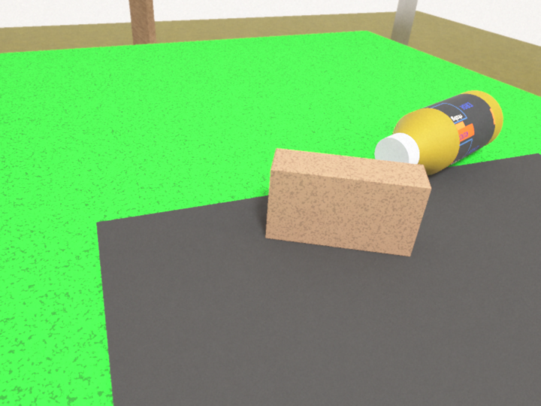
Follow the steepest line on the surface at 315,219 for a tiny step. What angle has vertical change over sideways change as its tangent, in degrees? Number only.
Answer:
90
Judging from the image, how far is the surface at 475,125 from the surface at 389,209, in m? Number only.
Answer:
0.148
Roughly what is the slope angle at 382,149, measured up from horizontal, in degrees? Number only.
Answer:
90
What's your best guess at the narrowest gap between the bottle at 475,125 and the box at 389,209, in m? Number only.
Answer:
0.045
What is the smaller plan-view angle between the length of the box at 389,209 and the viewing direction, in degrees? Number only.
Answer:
85
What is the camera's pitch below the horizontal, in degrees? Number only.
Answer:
34
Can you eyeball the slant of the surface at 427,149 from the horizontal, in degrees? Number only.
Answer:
69
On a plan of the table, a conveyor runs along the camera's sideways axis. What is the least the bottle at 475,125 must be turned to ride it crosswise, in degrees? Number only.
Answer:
46
